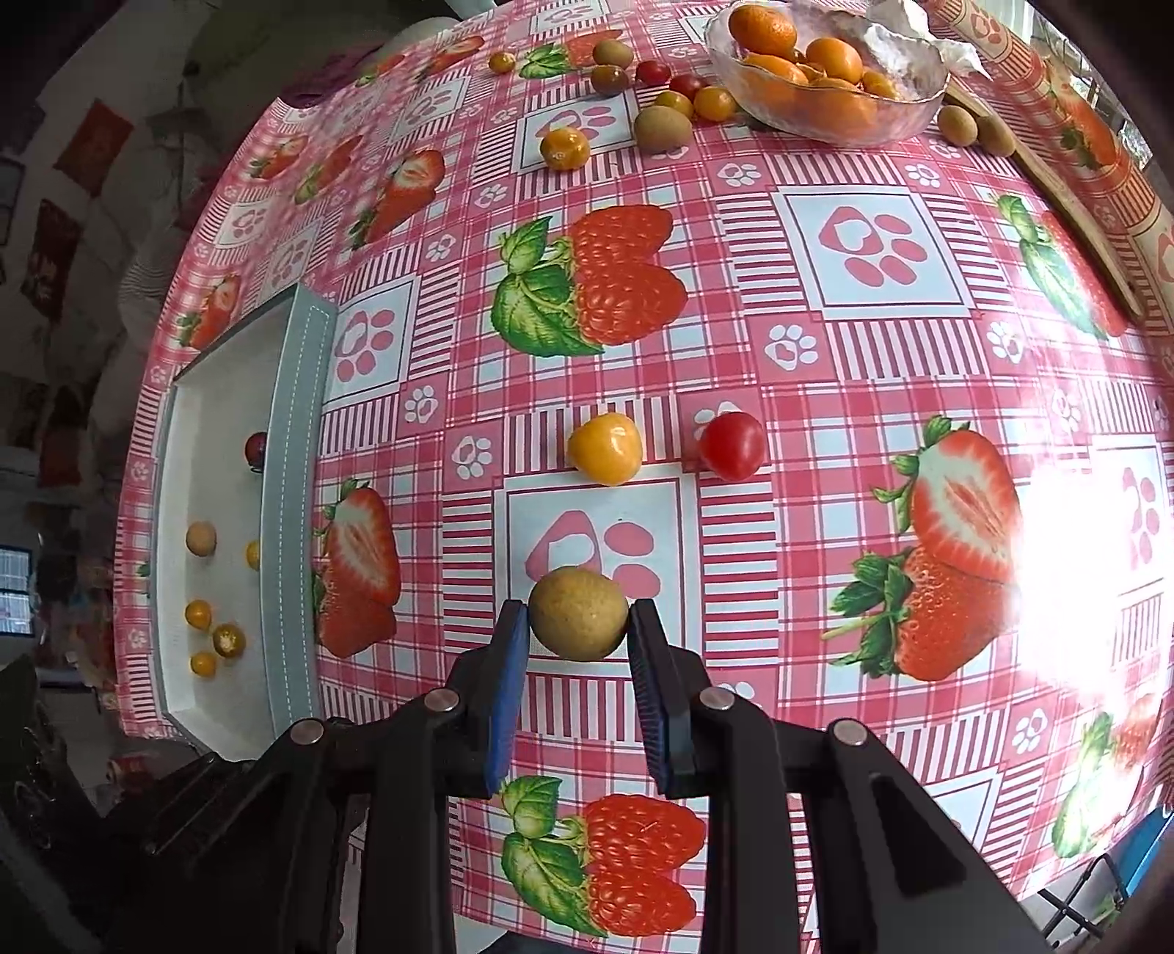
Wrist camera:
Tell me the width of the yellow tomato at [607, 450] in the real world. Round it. Roughly 0.02m.
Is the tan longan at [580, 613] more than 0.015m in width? Yes.
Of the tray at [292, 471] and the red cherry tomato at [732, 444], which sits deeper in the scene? The tray.
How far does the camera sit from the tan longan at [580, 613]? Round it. Roughly 0.11m.
